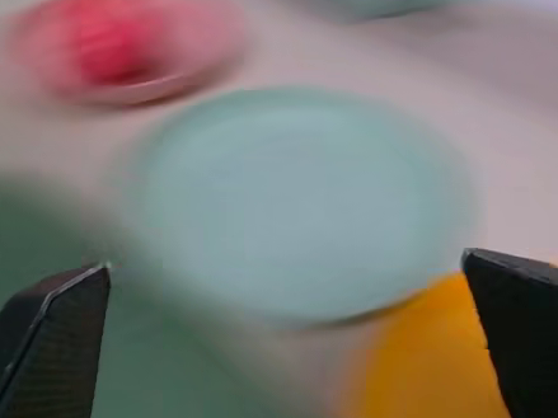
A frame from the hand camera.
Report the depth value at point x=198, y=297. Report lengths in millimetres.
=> 241 mm
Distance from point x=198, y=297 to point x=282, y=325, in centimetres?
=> 4.3 cm
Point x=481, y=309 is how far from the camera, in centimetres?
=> 9.7 cm
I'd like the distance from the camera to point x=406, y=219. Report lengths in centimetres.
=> 28.4 cm
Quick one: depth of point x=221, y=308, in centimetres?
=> 23.9 cm
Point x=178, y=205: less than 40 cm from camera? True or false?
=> True
